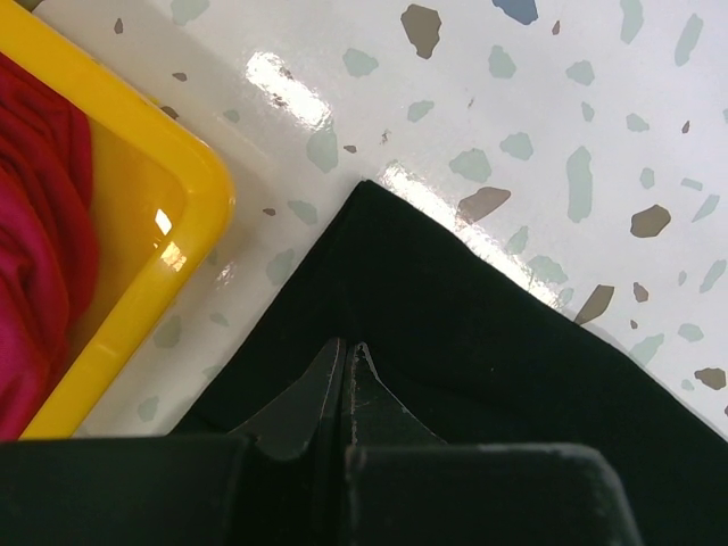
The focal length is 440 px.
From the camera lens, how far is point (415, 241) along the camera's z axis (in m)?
0.19

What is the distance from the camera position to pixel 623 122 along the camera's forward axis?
0.19 meters

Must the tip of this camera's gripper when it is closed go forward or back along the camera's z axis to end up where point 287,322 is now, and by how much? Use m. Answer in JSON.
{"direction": "forward", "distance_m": 0.046}

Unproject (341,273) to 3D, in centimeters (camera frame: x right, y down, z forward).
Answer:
(-1.3, -0.1, 19.2)

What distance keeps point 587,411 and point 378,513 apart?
22.2 cm

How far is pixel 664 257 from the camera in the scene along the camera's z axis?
0.665 feet

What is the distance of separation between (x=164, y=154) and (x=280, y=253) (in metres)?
0.08

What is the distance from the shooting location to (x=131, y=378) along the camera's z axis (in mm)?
195

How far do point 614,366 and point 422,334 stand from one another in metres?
0.10

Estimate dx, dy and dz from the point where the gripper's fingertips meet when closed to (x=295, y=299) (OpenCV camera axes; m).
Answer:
(-0.025, -0.014, 0.044)

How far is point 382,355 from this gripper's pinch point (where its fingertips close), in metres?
0.06

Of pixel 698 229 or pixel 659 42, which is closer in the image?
pixel 659 42

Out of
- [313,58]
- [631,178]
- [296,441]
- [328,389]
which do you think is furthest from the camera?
[631,178]

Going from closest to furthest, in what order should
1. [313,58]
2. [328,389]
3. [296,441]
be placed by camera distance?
[296,441]
[328,389]
[313,58]

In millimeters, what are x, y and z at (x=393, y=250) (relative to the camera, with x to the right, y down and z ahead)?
(9, -11, 191)

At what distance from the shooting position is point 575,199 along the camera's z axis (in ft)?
0.63

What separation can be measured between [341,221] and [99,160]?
0.318 feet

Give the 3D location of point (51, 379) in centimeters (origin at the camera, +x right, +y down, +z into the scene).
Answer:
(-11.3, 3.6, 15.4)

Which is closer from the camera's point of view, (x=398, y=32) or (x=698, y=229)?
(x=398, y=32)

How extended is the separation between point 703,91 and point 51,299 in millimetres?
263

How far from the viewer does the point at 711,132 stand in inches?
7.51

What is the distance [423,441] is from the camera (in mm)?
73

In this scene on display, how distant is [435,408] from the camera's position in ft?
0.70

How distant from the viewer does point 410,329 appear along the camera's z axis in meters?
0.20

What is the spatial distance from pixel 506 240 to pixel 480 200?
0.071 ft

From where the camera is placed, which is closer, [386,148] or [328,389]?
[328,389]

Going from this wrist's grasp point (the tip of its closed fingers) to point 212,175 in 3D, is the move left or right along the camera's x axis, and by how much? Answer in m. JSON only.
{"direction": "left", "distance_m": 0.035}
